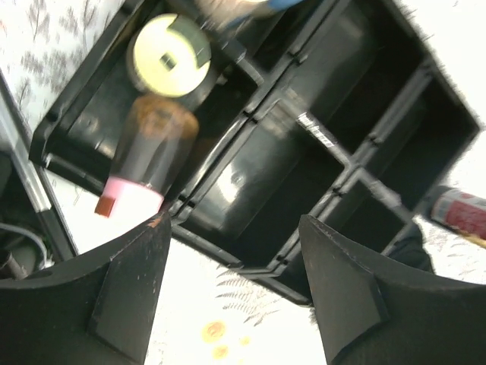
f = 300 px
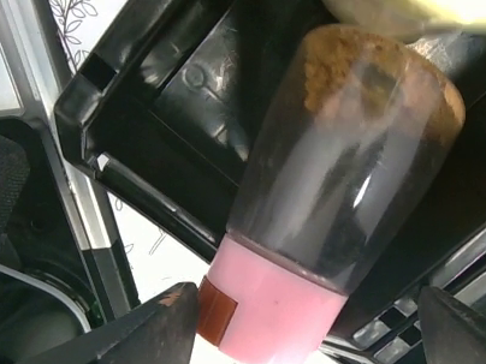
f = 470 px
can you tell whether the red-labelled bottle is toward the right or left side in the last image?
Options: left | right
right
